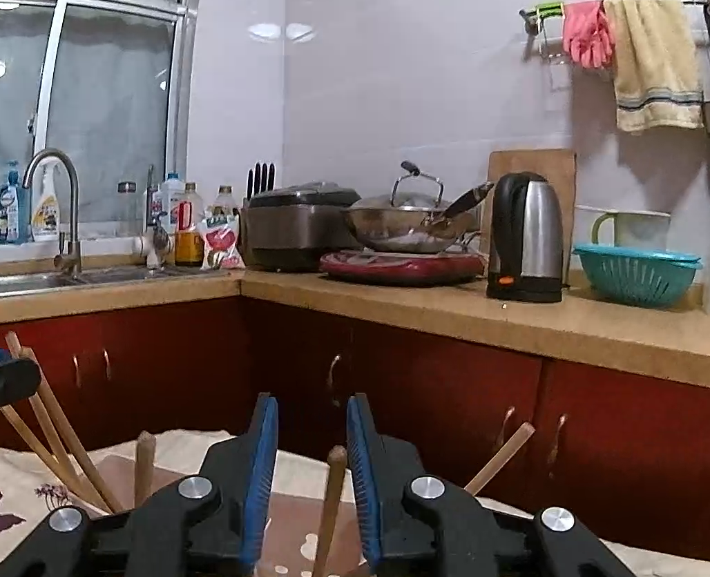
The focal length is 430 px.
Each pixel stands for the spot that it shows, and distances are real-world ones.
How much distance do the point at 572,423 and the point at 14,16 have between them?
2039 mm

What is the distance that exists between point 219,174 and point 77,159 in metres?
0.559

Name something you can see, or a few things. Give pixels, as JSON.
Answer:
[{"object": "brown wooden handle", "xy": [332, 504]}]

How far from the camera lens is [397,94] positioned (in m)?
1.324

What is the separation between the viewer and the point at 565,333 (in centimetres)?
50.0

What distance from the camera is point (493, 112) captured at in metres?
1.109

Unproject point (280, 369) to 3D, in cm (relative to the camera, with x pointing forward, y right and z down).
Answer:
(93.3, -16.7, 18.2)

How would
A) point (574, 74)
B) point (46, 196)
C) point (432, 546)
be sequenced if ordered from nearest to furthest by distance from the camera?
1. point (432, 546)
2. point (574, 74)
3. point (46, 196)

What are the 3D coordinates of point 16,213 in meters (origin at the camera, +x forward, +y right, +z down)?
(0.983, -1.021, -0.241)

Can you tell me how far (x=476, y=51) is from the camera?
3.641 feet

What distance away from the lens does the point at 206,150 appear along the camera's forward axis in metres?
1.483

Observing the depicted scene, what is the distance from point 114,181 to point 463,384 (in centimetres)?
142.5

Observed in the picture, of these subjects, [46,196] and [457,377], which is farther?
[46,196]

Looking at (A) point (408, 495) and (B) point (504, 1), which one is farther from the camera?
(B) point (504, 1)

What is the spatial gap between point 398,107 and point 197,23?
2.899ft

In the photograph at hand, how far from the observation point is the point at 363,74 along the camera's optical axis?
4.635ft

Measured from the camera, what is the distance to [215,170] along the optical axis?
1524 mm

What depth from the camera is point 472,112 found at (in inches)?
45.43
